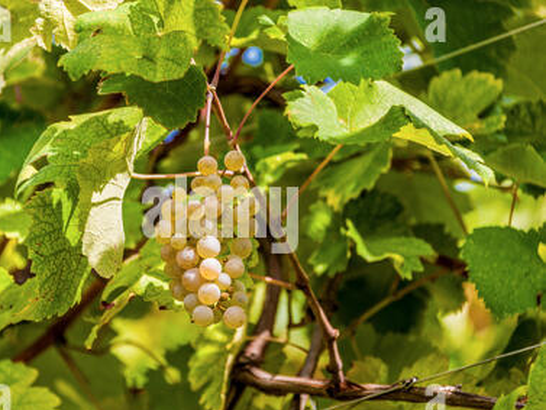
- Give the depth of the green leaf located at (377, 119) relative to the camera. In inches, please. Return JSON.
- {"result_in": 30.4}
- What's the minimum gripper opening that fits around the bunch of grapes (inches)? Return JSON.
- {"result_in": 2.7}
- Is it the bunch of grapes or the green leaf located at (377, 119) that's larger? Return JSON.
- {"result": "green leaf"}
